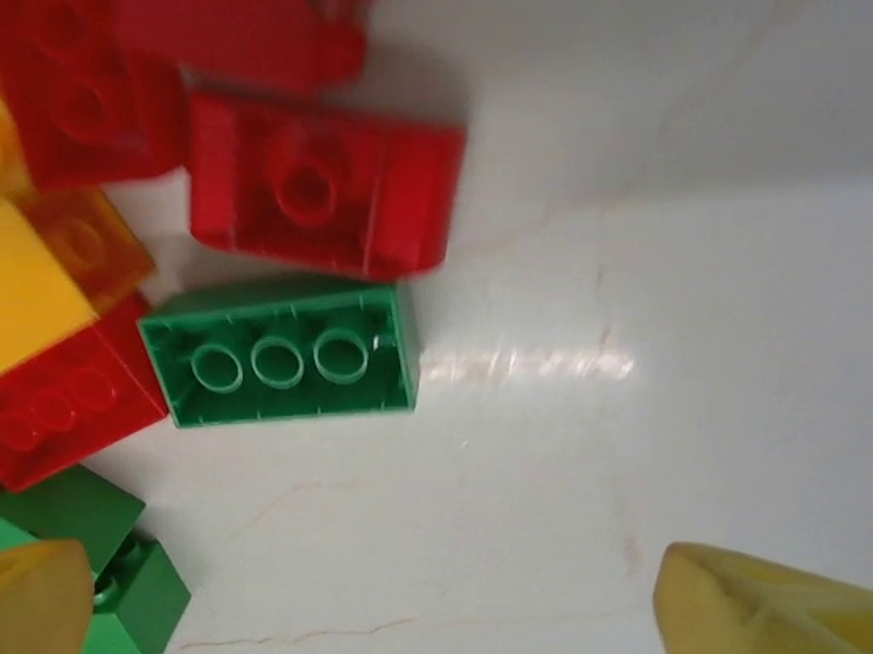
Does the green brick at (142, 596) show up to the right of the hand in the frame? No.
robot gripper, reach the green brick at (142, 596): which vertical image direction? Down.
